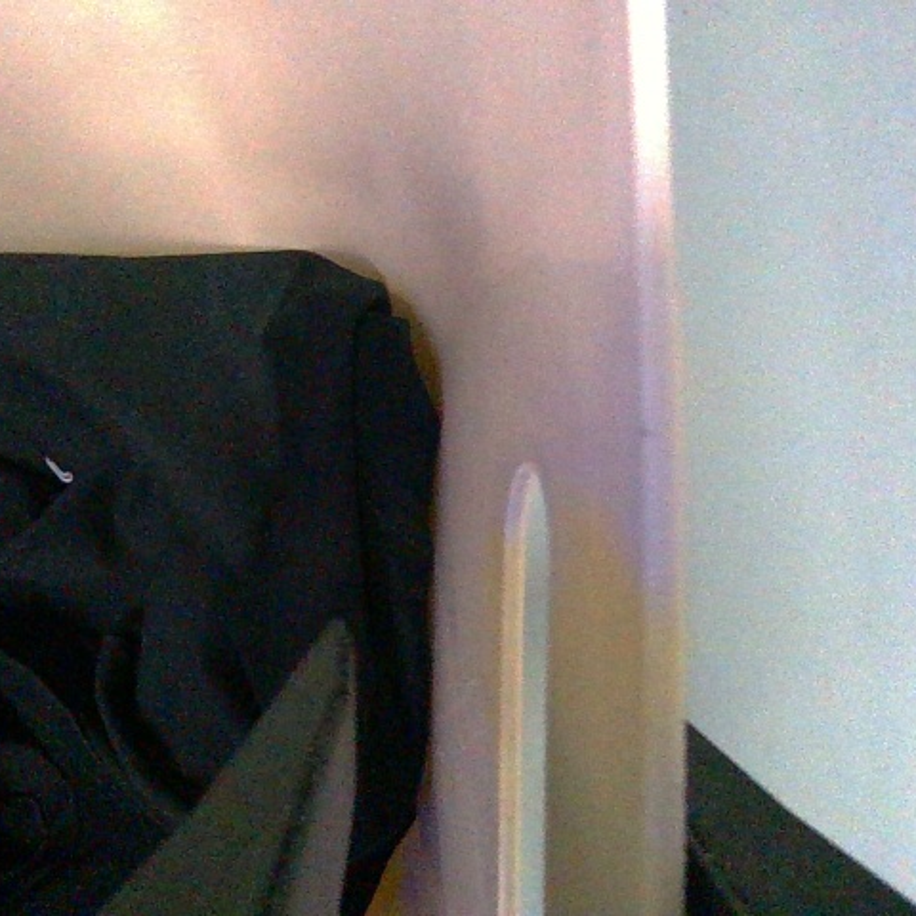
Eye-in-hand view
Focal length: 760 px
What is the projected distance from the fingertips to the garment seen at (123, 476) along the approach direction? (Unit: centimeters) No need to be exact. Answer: 11 cm
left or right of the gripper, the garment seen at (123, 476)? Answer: left
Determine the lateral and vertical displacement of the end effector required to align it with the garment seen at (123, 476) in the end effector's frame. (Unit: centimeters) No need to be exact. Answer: 8 cm left; 4 cm down
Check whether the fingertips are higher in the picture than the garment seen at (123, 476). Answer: no
